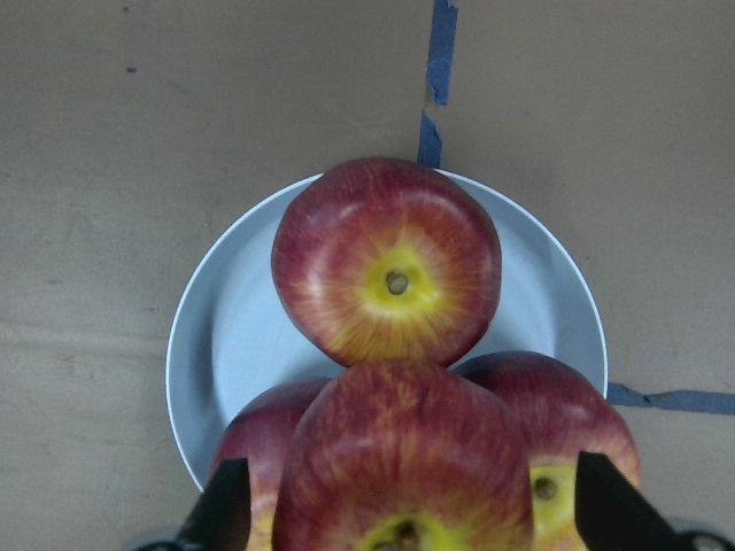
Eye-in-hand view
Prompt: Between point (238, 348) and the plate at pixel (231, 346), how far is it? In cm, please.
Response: 0.3 cm

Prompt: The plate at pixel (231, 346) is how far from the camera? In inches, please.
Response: 9.1 in

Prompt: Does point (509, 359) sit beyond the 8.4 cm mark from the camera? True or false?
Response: true

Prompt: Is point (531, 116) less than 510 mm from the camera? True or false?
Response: true

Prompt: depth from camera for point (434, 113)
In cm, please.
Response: 22.2 cm

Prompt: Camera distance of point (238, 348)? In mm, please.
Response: 231 mm

